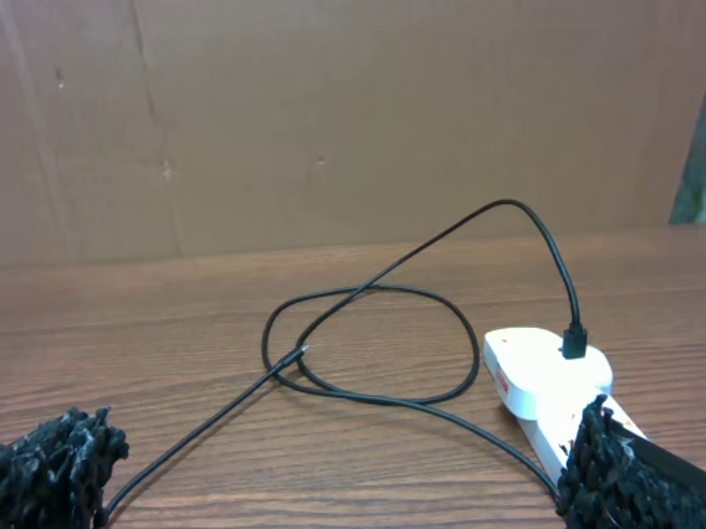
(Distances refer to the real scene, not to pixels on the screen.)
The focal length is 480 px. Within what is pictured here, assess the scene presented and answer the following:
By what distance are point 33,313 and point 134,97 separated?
10.52 inches

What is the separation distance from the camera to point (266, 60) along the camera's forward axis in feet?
1.771

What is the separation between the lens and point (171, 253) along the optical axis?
0.627 meters

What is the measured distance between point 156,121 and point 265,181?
145mm

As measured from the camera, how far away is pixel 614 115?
23.27 inches

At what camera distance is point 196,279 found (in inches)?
22.07

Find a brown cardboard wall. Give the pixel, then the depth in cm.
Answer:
(316, 119), 57.1 cm

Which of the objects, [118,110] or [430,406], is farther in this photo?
[118,110]

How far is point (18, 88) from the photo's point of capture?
53.4 cm

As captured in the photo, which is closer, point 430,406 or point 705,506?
point 705,506

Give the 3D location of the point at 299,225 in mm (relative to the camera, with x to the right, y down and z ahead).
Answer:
(-70, -51, 624)

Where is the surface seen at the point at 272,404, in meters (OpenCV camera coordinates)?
(-0.062, 0.108, 0.365)

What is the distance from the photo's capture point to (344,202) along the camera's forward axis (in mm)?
614

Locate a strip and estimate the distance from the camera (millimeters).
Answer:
(540, 373), 302 millimeters

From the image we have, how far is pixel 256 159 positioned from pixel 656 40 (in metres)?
0.492

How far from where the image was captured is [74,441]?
0.082 m

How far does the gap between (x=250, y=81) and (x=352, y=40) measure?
0.125m

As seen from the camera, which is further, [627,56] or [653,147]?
[653,147]

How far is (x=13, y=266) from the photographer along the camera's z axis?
620 mm
